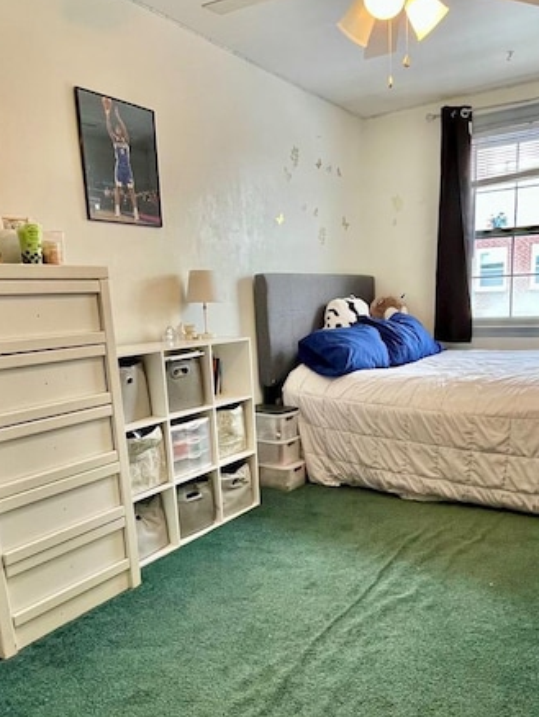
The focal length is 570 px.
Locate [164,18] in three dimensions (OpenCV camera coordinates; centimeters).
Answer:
(-49, -163, 310)

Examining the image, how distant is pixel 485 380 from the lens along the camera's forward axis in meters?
2.97

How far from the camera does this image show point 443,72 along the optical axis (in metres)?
3.87

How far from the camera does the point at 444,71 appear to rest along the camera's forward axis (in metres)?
3.84

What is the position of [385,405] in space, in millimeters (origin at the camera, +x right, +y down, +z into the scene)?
(658, 280, 3114)

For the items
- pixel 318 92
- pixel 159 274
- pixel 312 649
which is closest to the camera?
pixel 312 649

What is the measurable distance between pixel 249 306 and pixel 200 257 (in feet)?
1.58

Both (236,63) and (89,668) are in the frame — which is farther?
(236,63)

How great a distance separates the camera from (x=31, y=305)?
2025 mm

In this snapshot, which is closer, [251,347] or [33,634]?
[33,634]

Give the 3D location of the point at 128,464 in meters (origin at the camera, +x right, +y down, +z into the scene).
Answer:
(-0.57, 0.45, 2.36)

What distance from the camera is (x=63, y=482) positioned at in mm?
2064

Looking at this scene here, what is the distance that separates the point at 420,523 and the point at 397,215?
2.82 m

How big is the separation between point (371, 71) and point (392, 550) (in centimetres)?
297

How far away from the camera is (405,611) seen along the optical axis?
1924 mm

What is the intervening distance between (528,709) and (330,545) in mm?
1206

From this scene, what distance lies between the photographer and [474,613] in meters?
1.88

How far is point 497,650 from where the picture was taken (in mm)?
1657

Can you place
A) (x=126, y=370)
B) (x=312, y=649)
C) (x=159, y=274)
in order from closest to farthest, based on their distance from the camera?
(x=312, y=649) < (x=126, y=370) < (x=159, y=274)

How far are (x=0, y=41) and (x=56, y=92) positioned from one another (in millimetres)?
248

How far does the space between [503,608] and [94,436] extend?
1646 mm

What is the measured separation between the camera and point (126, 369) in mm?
2538

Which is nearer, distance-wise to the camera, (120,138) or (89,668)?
(89,668)
